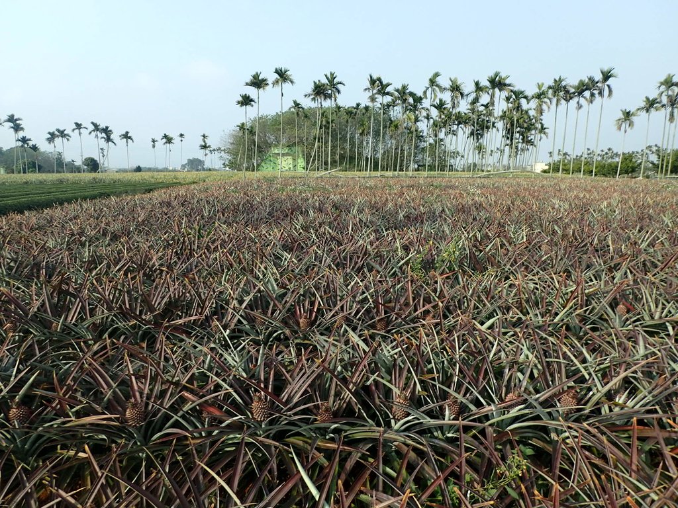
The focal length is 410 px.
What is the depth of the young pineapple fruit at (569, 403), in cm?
143.8
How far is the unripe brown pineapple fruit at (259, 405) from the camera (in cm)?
139.3
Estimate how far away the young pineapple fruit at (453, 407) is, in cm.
146.8
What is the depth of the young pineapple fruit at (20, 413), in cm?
139.5
